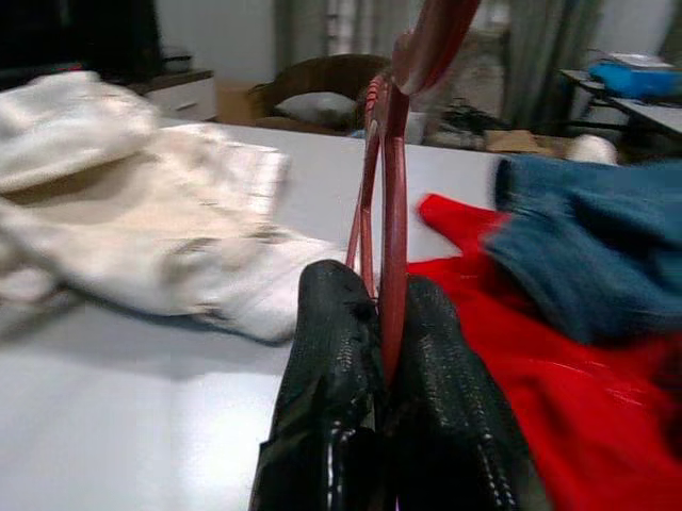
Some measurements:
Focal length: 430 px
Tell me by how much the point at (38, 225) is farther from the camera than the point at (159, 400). roughly 4.2 centimeters
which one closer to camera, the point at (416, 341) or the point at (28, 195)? the point at (416, 341)
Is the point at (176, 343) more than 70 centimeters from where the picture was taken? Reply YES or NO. NO
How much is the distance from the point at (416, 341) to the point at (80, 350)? roughly 27.0 centimeters
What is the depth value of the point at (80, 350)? roughly 26.8 centimeters
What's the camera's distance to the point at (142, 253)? roughly 27.0 centimeters
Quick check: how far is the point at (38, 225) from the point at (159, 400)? roughly 14.5 centimeters
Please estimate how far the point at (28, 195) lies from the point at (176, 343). roughly 16.4 centimeters
